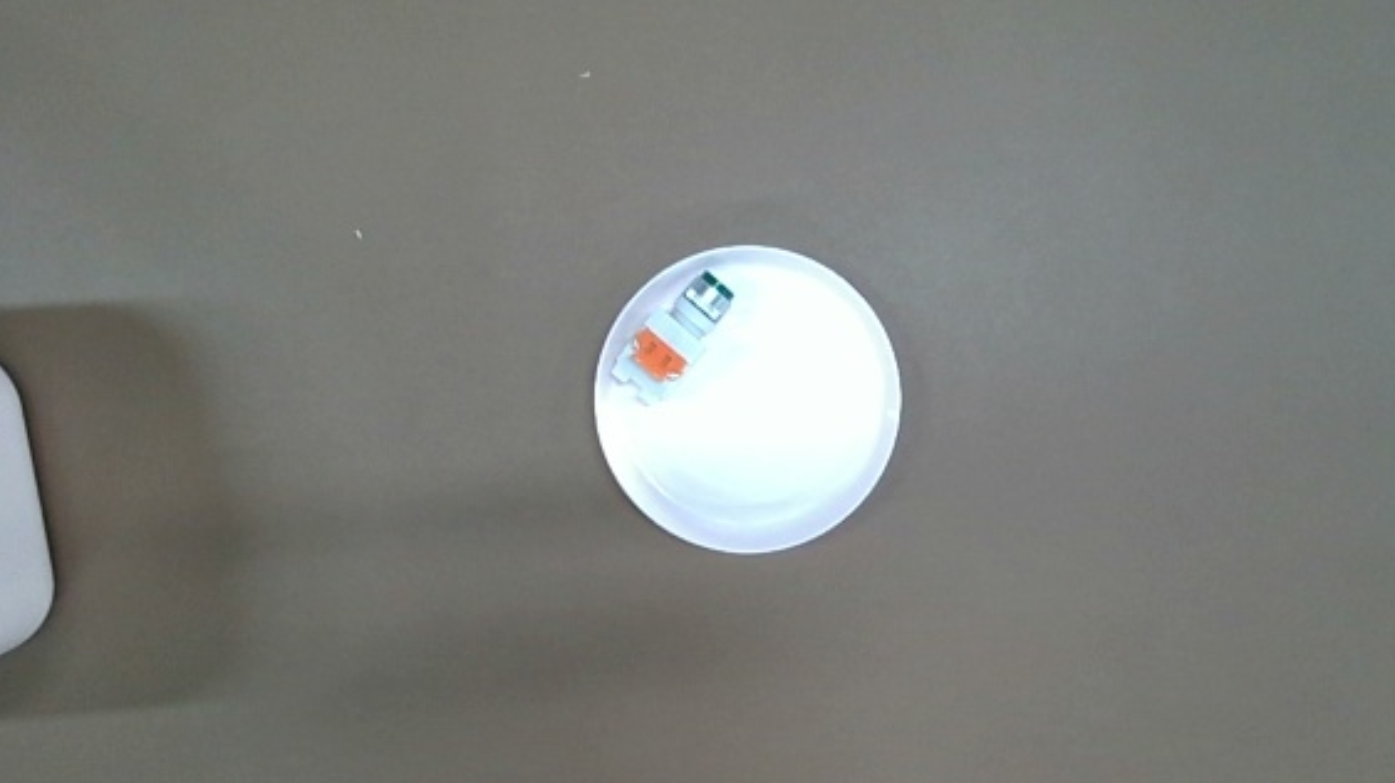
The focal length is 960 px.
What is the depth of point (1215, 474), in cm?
60.4
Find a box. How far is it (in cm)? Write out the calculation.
Position in the image: (1, 509)
Opposite edges: (9, 377), (9, 650)
Size in the image = 650 - 377 = 273 px
True size ~ 16.5 cm
Depth = focal length * true size / size in the image = 960 * 16.5 / 273 = 58.0 cm
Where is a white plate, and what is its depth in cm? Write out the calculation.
Position in the image: (781, 457)
Opposite edges: (593, 400), (900, 400)
Size in the image = 900 - 593 = 307 px
True size ~ 18.7 cm
Depth = focal length * true size / size in the image = 960 * 18.7 / 307 = 58.5 cm
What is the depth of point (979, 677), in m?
0.621
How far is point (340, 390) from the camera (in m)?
0.594
